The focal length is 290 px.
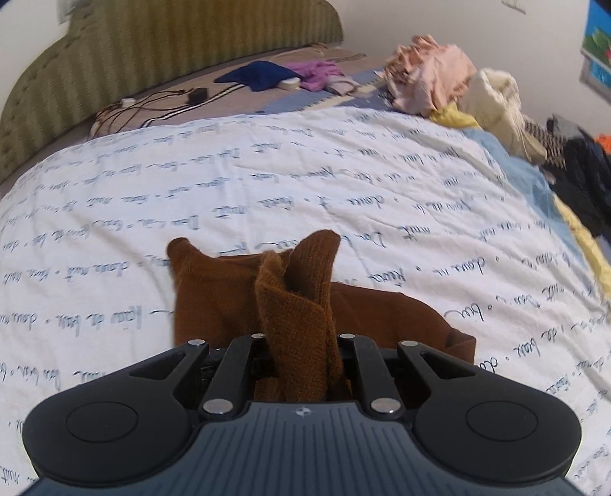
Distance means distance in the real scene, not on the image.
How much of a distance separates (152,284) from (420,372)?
11.40 inches

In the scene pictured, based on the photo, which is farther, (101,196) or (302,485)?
(101,196)

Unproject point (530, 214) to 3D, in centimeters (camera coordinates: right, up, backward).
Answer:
(38.0, 6.5, -36.1)

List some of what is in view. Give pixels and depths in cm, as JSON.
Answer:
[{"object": "dark blue cloth", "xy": [256, 74], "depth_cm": 81.3}, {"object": "rust-brown knitted garment", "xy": [237, 294], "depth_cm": 26.9}, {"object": "padded olive-green headboard", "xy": [134, 50], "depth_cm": 68.8}]

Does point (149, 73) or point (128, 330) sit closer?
point (128, 330)

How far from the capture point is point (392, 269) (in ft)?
1.022

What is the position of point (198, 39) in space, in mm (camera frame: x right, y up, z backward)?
(-428, 884, -874)

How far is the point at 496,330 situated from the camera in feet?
0.857

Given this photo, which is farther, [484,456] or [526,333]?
[526,333]

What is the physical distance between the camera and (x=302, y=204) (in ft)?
1.207

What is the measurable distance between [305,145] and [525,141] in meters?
0.592

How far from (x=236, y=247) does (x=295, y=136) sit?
0.254m

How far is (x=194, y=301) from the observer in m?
0.264

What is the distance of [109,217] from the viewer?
0.332 metres

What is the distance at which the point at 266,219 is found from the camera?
351 millimetres

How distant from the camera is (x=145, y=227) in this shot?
32.7 cm

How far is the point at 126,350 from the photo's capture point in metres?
0.234

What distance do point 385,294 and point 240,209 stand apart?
20.6cm
